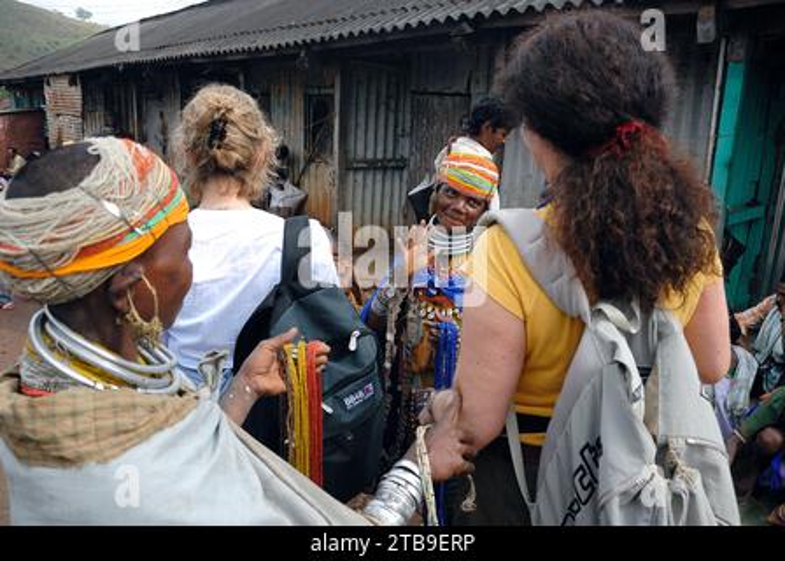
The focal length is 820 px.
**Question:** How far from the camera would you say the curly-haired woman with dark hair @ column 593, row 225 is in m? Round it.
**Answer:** I'd say 1.06 m.

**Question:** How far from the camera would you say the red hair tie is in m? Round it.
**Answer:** I'd say 1.07 m.

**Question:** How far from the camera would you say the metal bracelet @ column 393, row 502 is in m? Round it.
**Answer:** I'd say 1.11 m.

